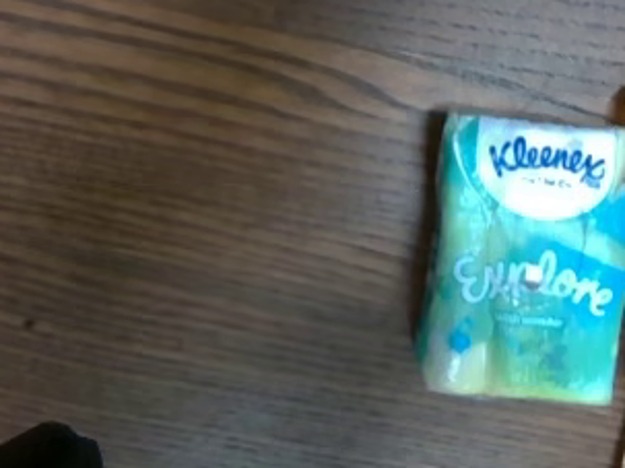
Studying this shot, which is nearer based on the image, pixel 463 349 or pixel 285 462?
pixel 463 349

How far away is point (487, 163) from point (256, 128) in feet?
0.221

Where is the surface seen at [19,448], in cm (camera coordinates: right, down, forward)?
(-3.6, 2.7, 9.0)

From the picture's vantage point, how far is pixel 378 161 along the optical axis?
193mm

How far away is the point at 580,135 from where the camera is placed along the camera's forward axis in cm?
16.3

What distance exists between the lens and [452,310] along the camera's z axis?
170 mm

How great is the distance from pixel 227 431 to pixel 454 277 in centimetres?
8.9

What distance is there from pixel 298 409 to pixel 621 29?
0.485 ft

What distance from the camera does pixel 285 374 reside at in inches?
8.10

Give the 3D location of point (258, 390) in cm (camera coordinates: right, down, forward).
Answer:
(-1.5, 4.7, 20.7)

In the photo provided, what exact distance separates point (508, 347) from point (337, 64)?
0.091m

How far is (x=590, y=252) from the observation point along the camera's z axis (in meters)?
0.164

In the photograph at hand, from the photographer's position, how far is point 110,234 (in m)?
0.202

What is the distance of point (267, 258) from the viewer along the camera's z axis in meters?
0.200

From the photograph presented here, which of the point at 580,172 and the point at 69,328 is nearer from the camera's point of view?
the point at 580,172

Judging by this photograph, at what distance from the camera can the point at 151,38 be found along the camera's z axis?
0.192 metres

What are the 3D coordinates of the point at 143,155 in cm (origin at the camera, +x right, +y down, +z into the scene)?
(-4.7, -2.2, 19.8)

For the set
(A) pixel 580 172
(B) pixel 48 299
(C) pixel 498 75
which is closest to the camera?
(A) pixel 580 172

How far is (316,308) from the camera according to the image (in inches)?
7.94

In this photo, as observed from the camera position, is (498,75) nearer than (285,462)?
Yes

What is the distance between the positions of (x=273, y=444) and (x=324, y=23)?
12.6 cm

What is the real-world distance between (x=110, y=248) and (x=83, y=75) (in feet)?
0.161

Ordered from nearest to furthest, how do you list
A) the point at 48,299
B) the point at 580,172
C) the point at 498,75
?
the point at 580,172 → the point at 498,75 → the point at 48,299
